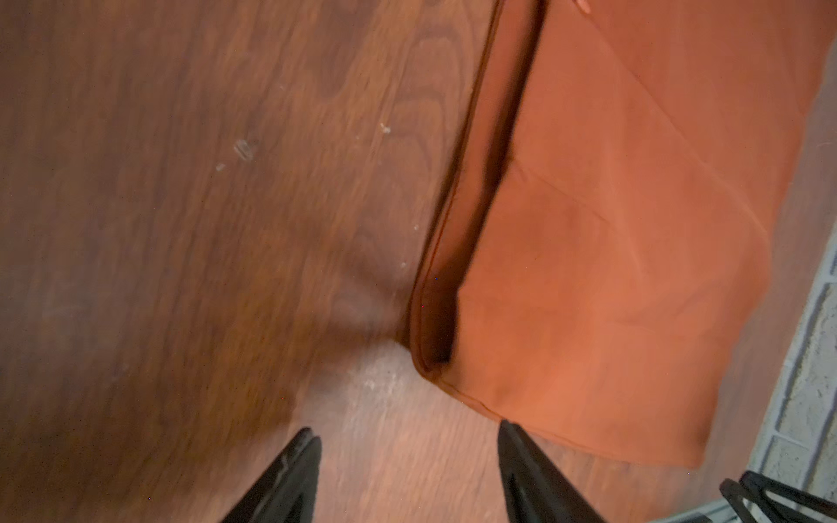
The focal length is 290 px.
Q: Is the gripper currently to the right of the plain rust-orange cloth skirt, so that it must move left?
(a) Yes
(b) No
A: b
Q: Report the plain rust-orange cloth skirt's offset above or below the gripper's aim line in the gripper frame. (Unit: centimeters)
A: up: 1.0 cm
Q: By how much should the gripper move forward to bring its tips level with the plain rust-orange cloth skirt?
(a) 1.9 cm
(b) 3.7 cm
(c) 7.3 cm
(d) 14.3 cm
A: c
